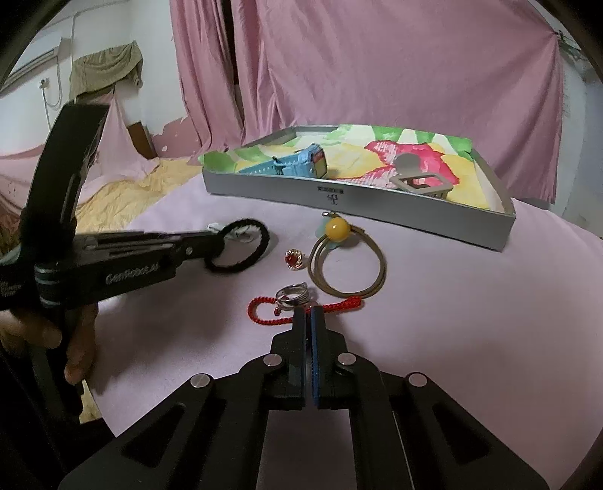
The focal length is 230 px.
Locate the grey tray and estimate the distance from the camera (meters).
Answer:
(358, 204), 0.188 meters

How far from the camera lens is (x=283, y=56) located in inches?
29.33

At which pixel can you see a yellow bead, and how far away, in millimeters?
(338, 230), 161 millimeters

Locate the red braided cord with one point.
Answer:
[271, 302]

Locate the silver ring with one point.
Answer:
(292, 296)

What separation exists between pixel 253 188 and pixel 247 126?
1052mm

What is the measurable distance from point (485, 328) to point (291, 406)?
0.402ft

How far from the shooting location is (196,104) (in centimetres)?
131.8

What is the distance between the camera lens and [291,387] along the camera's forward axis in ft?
0.22

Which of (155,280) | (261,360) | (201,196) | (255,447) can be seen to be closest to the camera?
(255,447)

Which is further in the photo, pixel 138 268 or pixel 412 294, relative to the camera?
pixel 412 294

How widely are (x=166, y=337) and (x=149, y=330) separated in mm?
19

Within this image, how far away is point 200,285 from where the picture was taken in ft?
0.52

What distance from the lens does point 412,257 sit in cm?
15.7

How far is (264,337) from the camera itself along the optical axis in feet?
0.41

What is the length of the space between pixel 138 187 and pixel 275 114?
1.17 meters

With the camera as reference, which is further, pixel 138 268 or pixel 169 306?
pixel 169 306

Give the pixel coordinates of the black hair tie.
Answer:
[249,245]

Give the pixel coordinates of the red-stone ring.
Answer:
[293, 259]

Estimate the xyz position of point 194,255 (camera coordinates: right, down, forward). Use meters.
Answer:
(-0.077, 0.001, 0.152)

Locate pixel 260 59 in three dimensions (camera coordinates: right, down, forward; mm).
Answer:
(-201, -920, 791)

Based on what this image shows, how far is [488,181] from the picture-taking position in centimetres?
20.3

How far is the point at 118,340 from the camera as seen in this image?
122 millimetres
